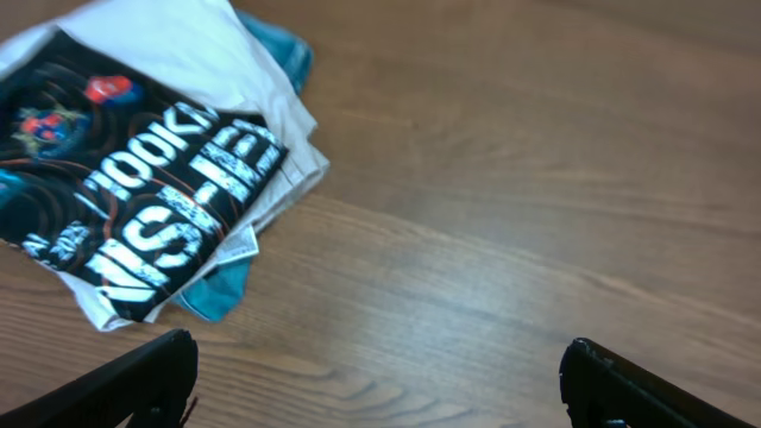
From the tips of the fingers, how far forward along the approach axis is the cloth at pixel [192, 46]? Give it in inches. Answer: 12.5 inches
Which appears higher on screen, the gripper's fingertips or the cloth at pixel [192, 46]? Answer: The cloth at pixel [192, 46]
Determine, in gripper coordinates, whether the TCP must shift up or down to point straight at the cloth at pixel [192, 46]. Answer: Up
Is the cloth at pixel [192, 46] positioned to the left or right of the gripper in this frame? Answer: Left
